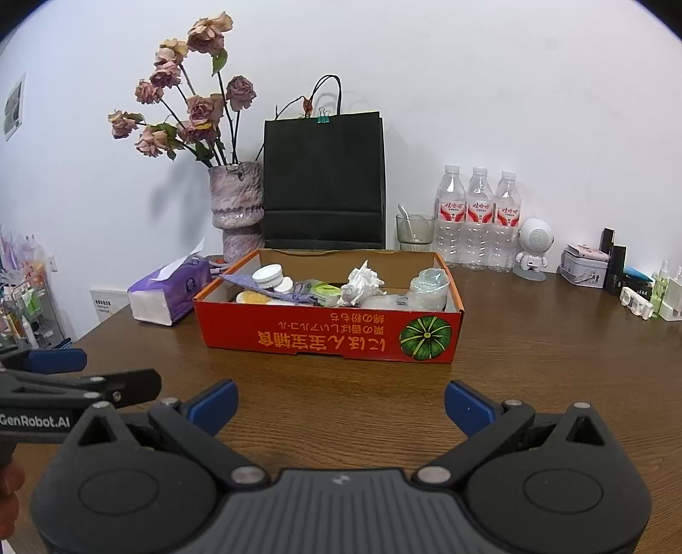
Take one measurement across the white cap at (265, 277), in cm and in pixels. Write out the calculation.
Real span ≈ 4.0 cm
Edges: (254, 281), (282, 272)
Span in the image = sqrt((282 - 254)^2 + (281 - 272)^2) = 29 px
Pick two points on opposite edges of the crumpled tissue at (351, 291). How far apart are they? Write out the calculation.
Real span ≈ 6.7 cm
Edges: (337, 302), (377, 275)
Span in the image = sqrt((377 - 337)^2 + (302 - 275)^2) = 48 px
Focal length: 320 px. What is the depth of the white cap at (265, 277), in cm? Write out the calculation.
Distance from the camera = focal length * real span / span in the image = 320 * 4.0 / 29 = 44.1 cm
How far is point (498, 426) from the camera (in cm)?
7.3
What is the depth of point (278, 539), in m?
0.04
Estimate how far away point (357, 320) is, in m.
0.35
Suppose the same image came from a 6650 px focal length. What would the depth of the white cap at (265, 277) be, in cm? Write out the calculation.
Distance from the camera = focal length * real span / span in the image = 6650 * 4.0 / 29 = 917.2 cm
